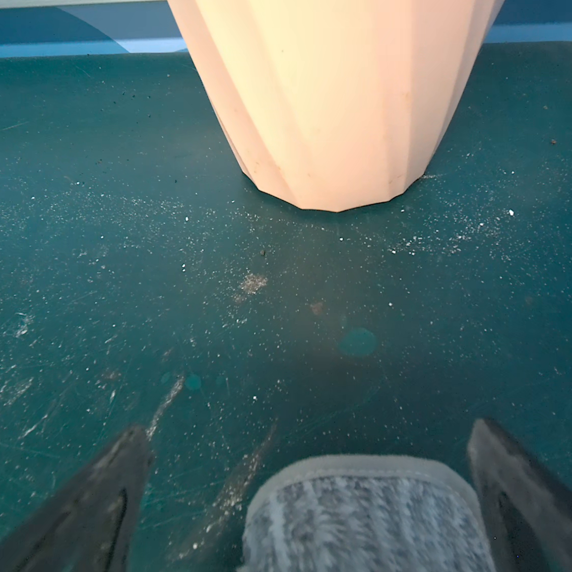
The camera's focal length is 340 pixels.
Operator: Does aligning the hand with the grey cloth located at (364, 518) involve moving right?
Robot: Yes.
